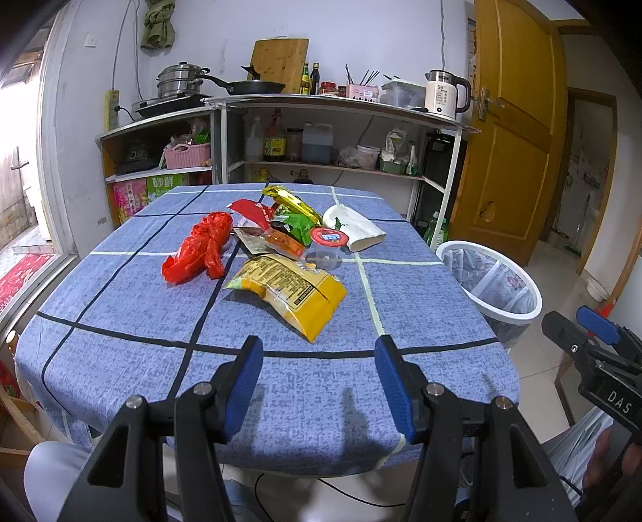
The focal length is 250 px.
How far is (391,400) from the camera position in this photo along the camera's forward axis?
0.088 metres

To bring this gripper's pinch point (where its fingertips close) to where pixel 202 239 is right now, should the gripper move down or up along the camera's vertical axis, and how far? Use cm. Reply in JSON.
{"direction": "up", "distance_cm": 7.7}

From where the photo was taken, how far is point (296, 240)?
34.5 cm

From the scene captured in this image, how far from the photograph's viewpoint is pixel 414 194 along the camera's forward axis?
136.8cm

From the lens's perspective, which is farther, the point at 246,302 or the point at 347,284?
the point at 347,284

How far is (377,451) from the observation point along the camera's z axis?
132mm

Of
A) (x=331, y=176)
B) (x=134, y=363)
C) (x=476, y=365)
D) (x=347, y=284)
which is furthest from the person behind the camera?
(x=331, y=176)

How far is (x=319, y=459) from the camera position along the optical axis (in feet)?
0.418

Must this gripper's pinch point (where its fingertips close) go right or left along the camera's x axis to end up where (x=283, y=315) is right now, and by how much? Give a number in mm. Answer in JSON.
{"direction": "left", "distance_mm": 29}

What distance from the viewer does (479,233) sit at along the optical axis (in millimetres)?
1159

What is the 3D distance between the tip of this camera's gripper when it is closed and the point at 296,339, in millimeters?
82

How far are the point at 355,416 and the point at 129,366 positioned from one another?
0.187 meters

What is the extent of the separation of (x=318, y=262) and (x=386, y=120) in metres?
1.273

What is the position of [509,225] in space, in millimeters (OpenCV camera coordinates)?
(1149, -302, 1122)

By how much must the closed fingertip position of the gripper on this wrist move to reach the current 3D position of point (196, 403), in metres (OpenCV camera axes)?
(-0.039, 0.007, -0.065)

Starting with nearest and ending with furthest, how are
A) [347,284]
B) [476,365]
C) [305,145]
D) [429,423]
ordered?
[429,423], [476,365], [347,284], [305,145]

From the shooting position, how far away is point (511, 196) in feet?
3.369

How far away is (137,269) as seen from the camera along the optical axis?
26.5cm

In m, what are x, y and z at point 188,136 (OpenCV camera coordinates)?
(-0.572, -0.619, 0.857)

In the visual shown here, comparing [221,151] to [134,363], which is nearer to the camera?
[134,363]

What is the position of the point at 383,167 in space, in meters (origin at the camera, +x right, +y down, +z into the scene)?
(0.349, -0.573, 1.178)

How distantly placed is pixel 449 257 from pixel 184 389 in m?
0.500

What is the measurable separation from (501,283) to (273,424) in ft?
1.762

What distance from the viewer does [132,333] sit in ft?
0.598

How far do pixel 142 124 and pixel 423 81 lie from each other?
1.502 metres

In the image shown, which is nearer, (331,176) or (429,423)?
(429,423)

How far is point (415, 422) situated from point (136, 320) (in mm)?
250
